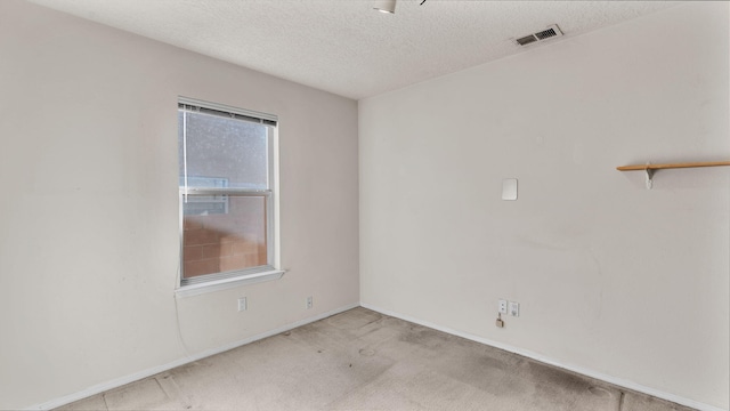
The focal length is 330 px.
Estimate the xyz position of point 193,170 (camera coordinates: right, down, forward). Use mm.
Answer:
(-1418, -287, 2750)

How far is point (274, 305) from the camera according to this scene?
3.23 metres

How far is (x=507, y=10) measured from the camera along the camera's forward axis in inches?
82.7

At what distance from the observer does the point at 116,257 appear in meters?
2.34

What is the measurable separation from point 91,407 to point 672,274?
150 inches

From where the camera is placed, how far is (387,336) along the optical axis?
3.18 m

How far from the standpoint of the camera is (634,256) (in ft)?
7.44

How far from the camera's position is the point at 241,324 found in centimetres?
298

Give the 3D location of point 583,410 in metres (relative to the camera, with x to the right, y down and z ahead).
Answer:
(1.36, 1.27, 2.07)

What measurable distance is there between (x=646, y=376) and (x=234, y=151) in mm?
3567

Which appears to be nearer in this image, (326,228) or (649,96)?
(649,96)

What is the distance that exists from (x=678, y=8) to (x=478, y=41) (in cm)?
118

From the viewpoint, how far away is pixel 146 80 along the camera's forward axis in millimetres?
2447

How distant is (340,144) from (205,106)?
150 cm

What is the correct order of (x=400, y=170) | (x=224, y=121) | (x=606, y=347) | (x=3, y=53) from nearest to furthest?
(x=3, y=53) < (x=606, y=347) < (x=224, y=121) < (x=400, y=170)

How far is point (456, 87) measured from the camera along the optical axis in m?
3.12

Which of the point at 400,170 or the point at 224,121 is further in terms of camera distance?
the point at 400,170

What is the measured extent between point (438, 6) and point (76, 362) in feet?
10.7

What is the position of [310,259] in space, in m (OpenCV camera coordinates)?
(-0.58, 0.58, 3.56)

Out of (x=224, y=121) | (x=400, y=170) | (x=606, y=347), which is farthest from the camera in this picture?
(x=400, y=170)

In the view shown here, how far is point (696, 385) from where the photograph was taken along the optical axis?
206 cm

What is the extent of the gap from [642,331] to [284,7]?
10.3ft
